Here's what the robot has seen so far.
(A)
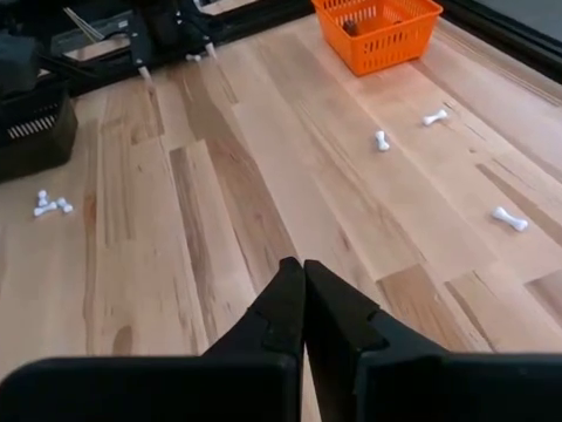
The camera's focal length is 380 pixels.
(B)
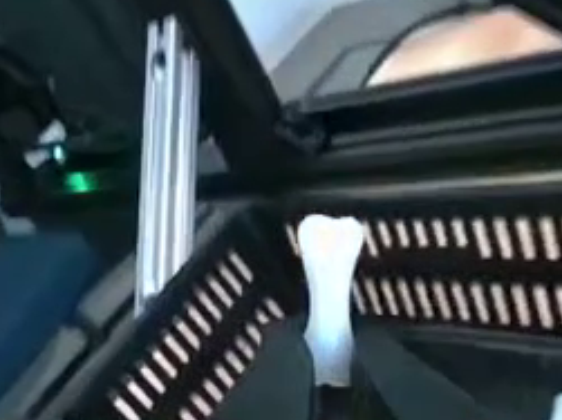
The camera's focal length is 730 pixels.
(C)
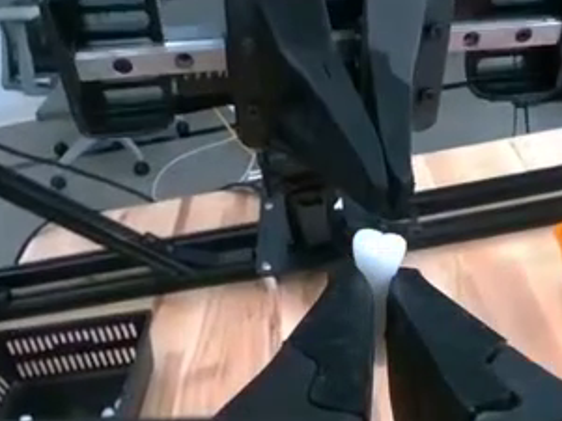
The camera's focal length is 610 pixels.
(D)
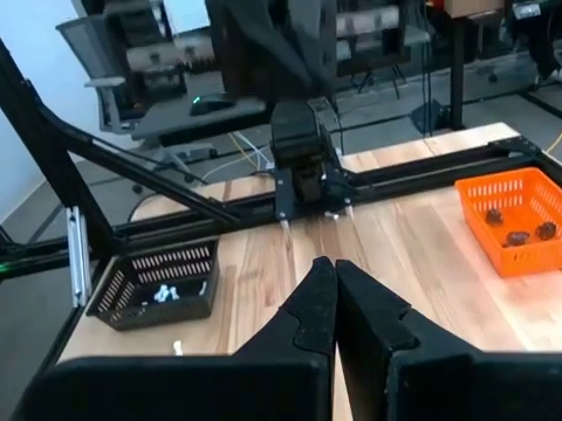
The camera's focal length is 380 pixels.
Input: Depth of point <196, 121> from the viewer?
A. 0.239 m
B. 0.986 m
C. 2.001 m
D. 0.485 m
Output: B. 0.986 m
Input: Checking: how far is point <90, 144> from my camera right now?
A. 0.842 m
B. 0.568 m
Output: B. 0.568 m
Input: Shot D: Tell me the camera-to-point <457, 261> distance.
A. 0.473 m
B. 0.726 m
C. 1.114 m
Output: A. 0.473 m
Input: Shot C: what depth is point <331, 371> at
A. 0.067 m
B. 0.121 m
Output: A. 0.067 m
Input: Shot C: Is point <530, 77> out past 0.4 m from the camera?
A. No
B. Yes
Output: A. No
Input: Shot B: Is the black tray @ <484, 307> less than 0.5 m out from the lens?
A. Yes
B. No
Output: A. Yes
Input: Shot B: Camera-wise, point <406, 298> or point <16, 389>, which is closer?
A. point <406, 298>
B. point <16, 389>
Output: A. point <406, 298>
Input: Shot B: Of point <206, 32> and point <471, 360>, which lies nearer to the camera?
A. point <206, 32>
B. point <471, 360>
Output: B. point <471, 360>
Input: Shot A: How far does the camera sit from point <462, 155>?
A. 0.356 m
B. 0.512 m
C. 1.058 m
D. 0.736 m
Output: A. 0.356 m
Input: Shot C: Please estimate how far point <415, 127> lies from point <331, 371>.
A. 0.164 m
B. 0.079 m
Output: A. 0.164 m
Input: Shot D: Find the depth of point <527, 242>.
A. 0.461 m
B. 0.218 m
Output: A. 0.461 m
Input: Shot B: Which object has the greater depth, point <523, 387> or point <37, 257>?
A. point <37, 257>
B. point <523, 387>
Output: A. point <37, 257>
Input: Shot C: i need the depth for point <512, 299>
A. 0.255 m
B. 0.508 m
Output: B. 0.508 m
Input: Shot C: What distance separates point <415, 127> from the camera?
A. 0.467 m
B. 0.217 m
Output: B. 0.217 m
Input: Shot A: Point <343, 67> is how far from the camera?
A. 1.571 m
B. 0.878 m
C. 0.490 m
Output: C. 0.490 m
